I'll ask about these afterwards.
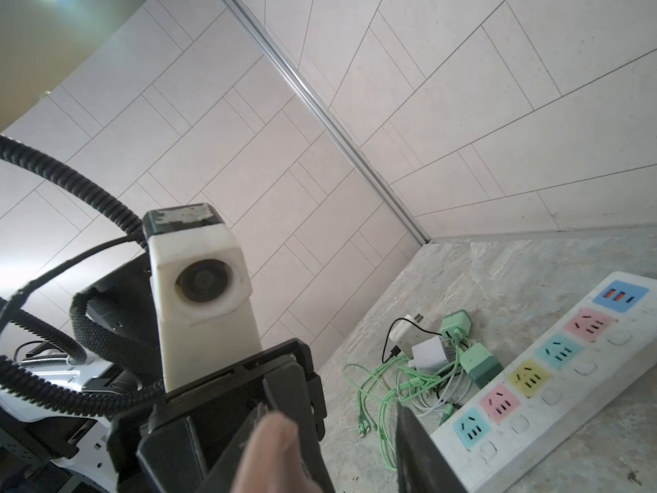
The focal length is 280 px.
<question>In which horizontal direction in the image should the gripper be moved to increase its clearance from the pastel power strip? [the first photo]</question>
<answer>left</answer>
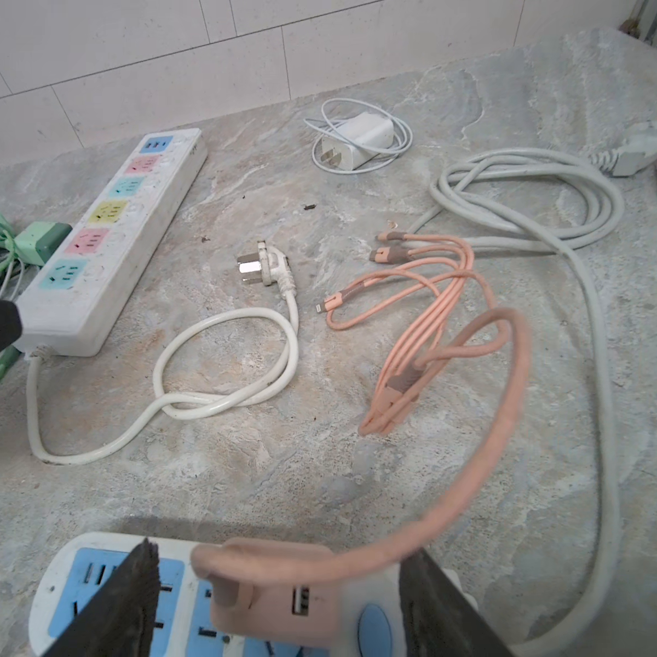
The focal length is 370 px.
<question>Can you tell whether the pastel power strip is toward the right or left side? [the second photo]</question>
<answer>left</answer>
